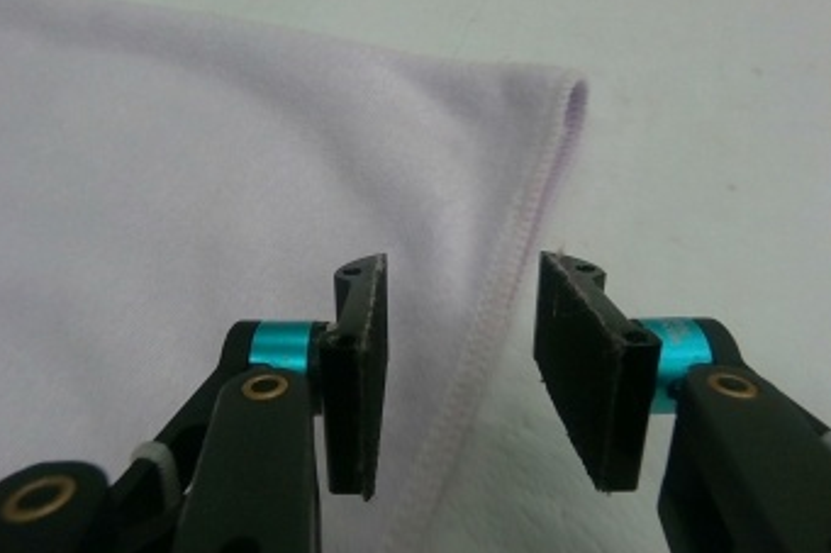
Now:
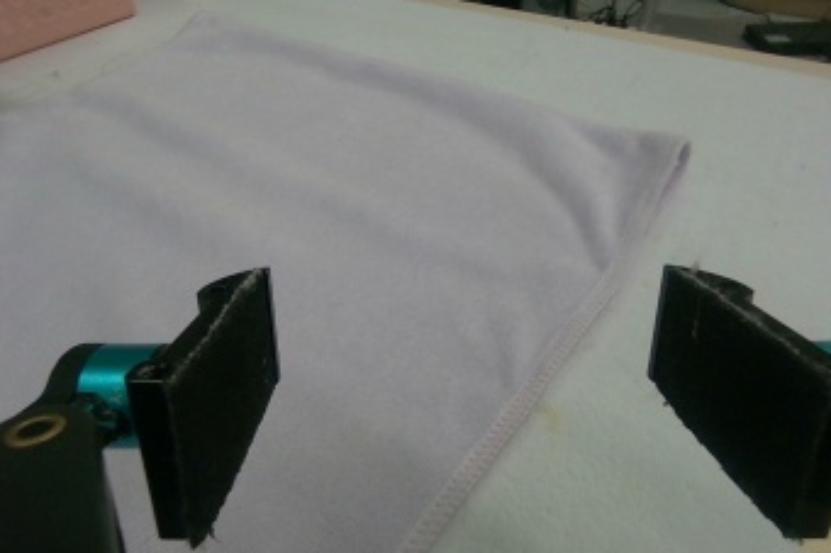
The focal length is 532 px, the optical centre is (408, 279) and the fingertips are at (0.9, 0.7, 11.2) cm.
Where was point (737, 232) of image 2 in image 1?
[676, 215]
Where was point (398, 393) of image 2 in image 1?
out of view
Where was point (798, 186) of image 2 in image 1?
[754, 109]
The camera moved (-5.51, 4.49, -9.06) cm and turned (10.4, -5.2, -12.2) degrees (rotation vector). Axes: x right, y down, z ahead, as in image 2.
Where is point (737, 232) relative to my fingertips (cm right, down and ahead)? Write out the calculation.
In image 1: (676, 215)
Lens distortion: small
Without the rotation = (676, 215) rotated by (-10.4, 5.2, 12.2) degrees = (738, 377)
Shift in y = 377 - 232 = 145 px
Pixels from centre = 377 - 279 = 98 px
Depth = (focal length · move down - pixels from centre · move ahead) / shift = (532 · 4.49 - 98 · (-9.06)) / 145 = (2388.68 - (-887.88)) / 145 = 3276.56 / 145 = 22.6 cm
Right of the camera = (x - centre x) · depth / focal length = (737 - 408) · 22.6 / 532 = 14.0 cm
Down from the camera = (y - centre y) · depth / focal length = (232 - 279) · 22.6 / 532 = -2.0 cm
Offset = (right, down, depth) - fingertips = (14.0, -2.0, 22.6) - (0.9, 0.7, 11.2) = (13.1, -2.7, 11.4) cm
Between the fingers? no
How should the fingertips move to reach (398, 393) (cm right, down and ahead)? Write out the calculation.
In image 1: out of view, so can't triangulate
Depth ≈ 17.9 cm
Right of the camera = (x - centre x) · depth / focal length = (398 - 408) · 17.9 / 532 = -0.3 cm
Down from the camera = (y - centre y) · depth / focal length = (393 - 279) · 17.9 / 532 = 3.8 cm
Offset = (right, down, depth) - fingertips = (-0.3, 3.8, 17.9) - (0.9, 0.7, 11.2) = (-1.2, 3.1, 6.7) cm
Between the fingers? no
